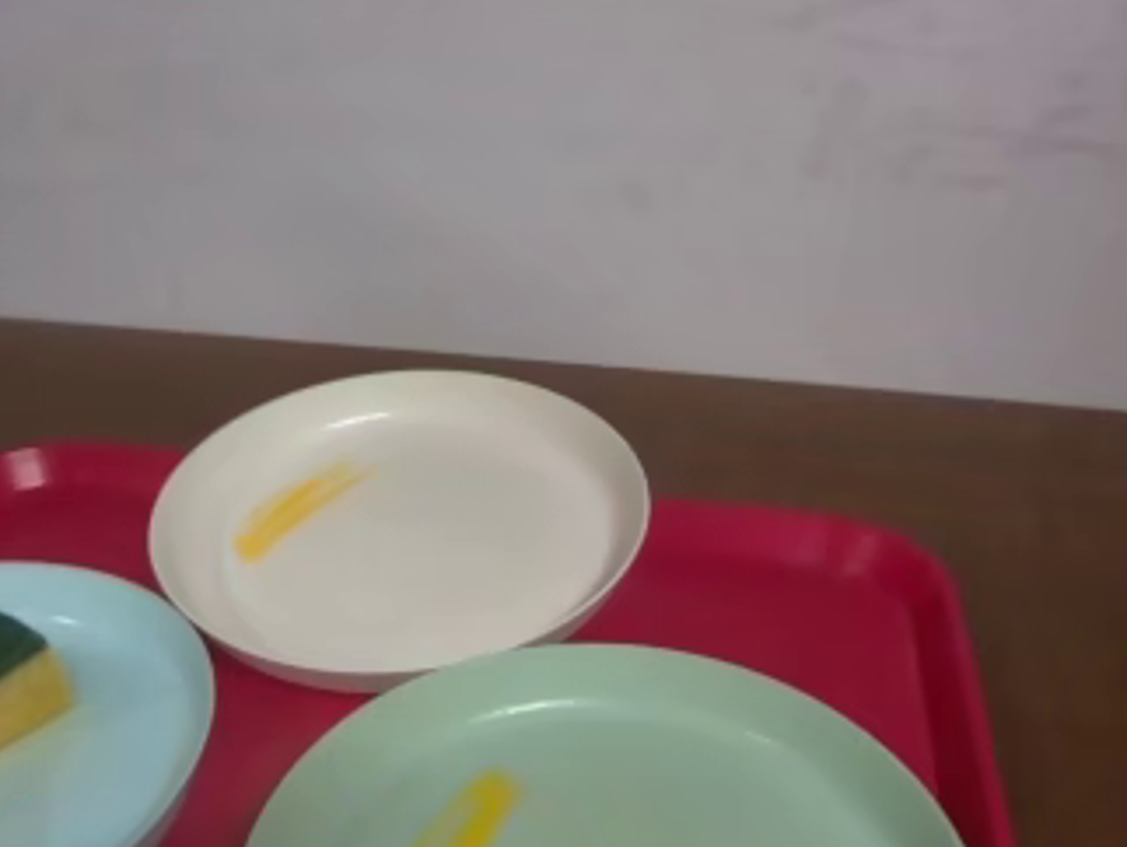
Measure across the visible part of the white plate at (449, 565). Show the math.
True size ≈ 18.8 cm
Edges: (164, 590), (635, 455)
Size in the image = √((635 − 164)² + (590 − 455)²) = 490 px
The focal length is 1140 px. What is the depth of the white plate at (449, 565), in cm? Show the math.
Distance from the camera = focal length × true size / size in the image = 1140 × 18.8 / 490 = 43.7 cm
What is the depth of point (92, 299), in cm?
67.2
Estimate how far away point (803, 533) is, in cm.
44.5
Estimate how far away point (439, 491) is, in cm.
47.2
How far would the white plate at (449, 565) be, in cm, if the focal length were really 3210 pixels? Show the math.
Distance from the camera = focal length × true size / size in the image = 3210 × 18.8 / 490 = 123.2 cm
